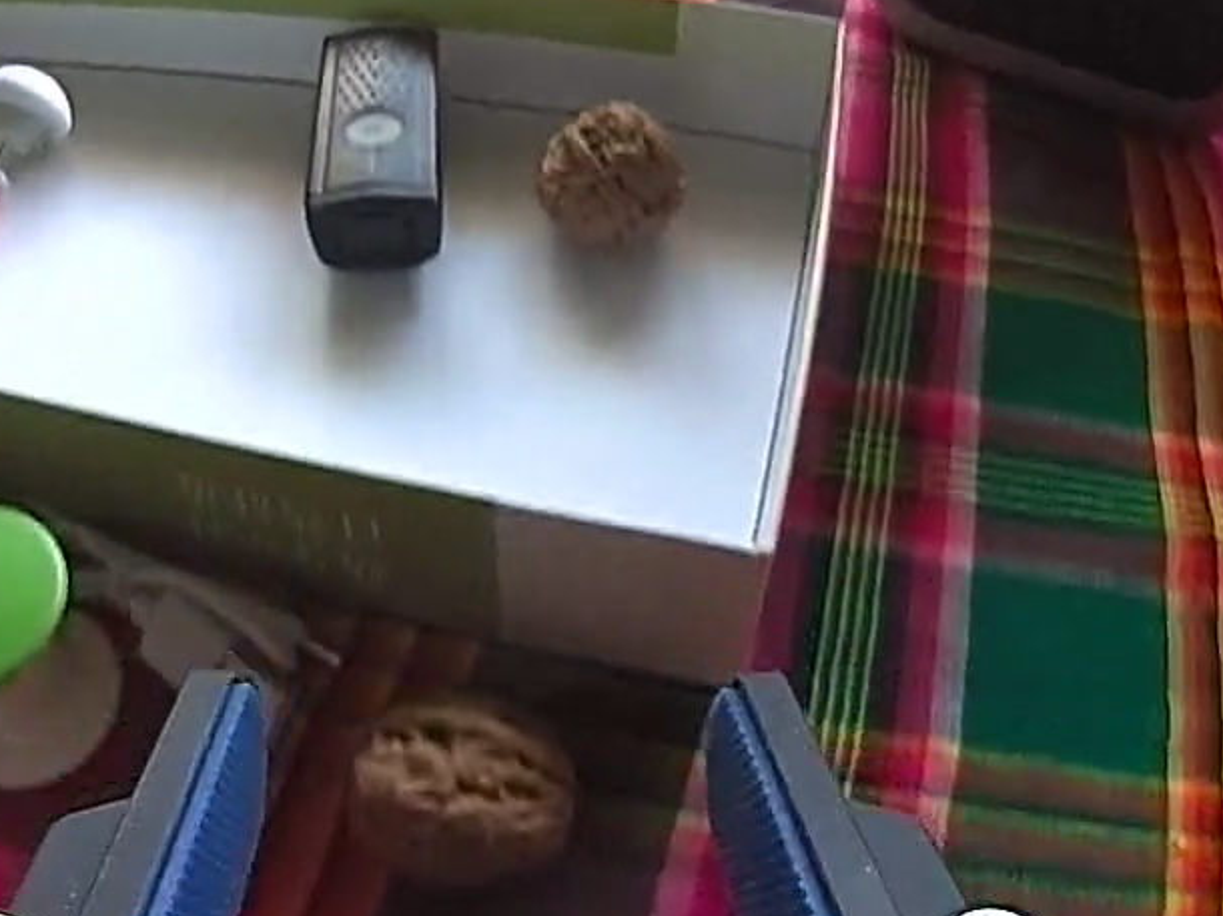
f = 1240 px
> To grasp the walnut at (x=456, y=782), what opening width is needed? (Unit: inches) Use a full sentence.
The real-world width of the walnut at (x=456, y=782) is close to 1 inch.
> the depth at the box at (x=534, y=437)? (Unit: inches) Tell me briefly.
The box at (x=534, y=437) sits 9 inches from the camera.
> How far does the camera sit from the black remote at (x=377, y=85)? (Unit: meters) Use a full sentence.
The distance from the camera to the black remote at (x=377, y=85) is 0.26 meters.
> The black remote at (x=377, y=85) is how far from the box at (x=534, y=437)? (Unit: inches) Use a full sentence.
In the real scene, the box at (x=534, y=437) and the black remote at (x=377, y=85) are separated by 4 inches, point to point.
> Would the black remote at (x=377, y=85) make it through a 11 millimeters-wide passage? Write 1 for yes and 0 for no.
0
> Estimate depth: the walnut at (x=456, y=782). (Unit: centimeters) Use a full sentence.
The walnut at (x=456, y=782) appears at a camera distance of 15 centimeters.
